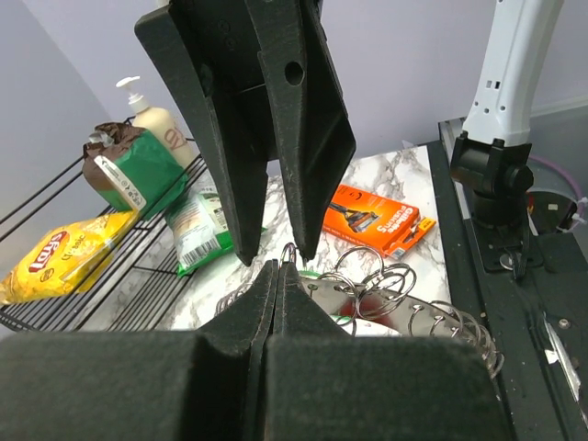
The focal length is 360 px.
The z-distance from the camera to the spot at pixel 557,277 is 438 millimeters.
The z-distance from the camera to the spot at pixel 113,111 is 867 millimeters.
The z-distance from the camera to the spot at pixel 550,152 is 597 millimeters.
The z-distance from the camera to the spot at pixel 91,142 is 580 millimeters.
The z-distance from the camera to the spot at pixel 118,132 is 603 millimeters.
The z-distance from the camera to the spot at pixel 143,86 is 808 millimeters.
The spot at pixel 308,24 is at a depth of 154 millimeters.
